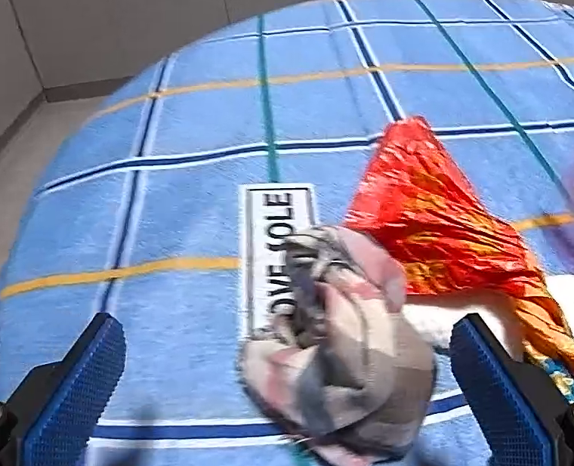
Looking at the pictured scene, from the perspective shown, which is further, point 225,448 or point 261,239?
point 261,239

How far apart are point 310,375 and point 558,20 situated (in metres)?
0.423

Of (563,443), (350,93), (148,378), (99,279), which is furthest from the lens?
(350,93)

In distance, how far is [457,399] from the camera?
6.14 inches

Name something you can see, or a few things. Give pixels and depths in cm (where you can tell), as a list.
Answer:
- blue checked tablecloth [211, 123]: 28.5 cm
- red-orange plastic bag [438, 214]: 16.3 cm
- white label [276, 229]
- crumpled plaid rag [340, 365]: 11.8 cm

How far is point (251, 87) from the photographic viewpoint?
1.022 feet

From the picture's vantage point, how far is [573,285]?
0.161m

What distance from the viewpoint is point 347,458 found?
5.35 inches

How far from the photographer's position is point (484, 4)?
15.64 inches

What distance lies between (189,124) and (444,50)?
0.677ft

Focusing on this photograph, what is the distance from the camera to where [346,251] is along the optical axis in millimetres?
142

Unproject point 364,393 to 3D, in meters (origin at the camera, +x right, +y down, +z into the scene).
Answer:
(0.020, 0.042, 0.114)

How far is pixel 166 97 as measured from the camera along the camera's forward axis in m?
0.311

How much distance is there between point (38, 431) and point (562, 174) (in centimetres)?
26.7

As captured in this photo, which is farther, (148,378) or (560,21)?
(560,21)

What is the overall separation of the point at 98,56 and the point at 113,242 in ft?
5.029

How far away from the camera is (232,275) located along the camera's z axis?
20.2 cm

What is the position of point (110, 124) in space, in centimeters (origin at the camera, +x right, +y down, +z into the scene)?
(-12.2, -7.3, 29.9)
